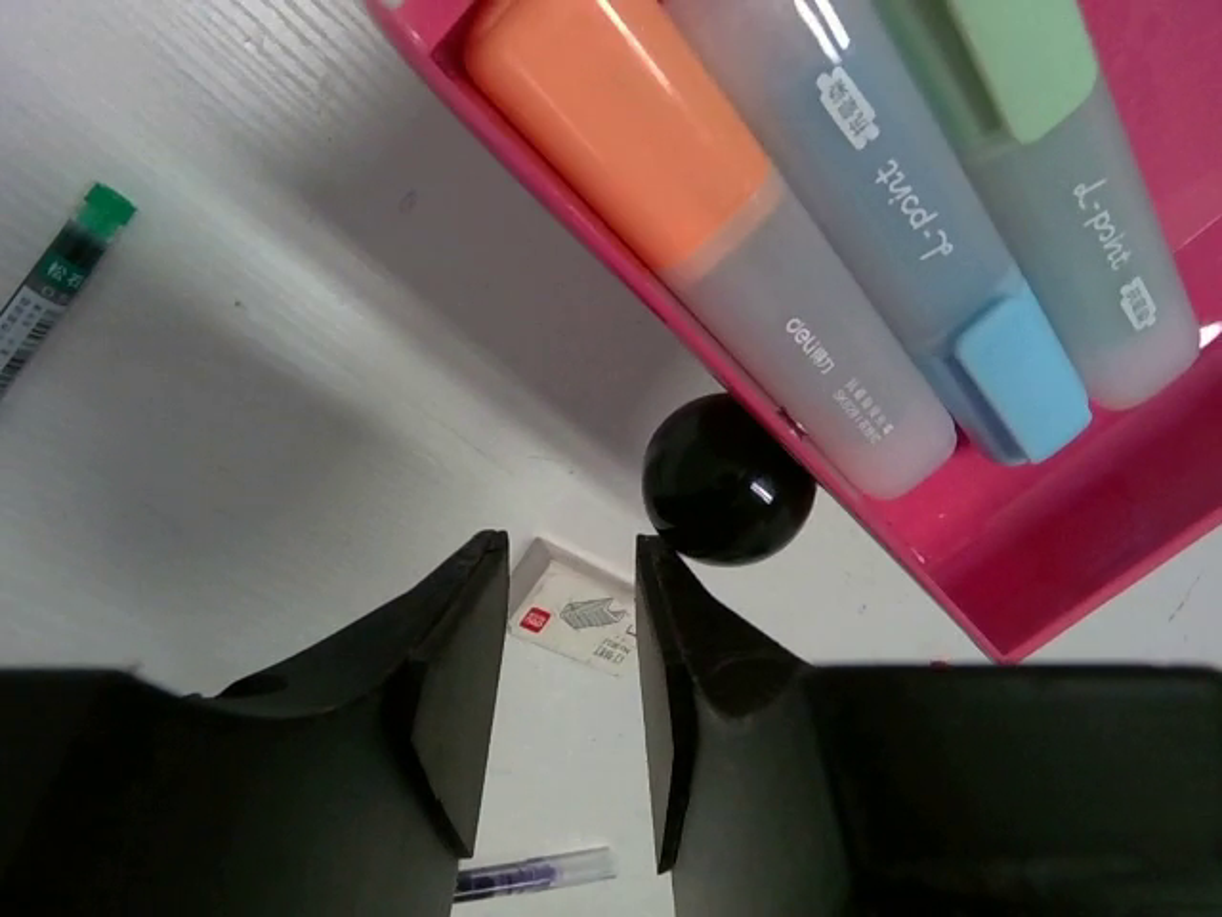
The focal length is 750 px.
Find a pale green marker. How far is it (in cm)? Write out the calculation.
Pixel: (1003, 67)
Edges: (989, 212), (1126, 140)
Size in the image = sqrt((1126 - 989)^2 + (212 - 140)^2) = 155 px
Actual size ≈ 2.4 cm
Depth = focal length * actual size / size in the image = 750 * 2.4 / 155 = 11.6 cm
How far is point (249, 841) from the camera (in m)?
0.053
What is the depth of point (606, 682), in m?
0.293
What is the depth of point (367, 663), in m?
0.083
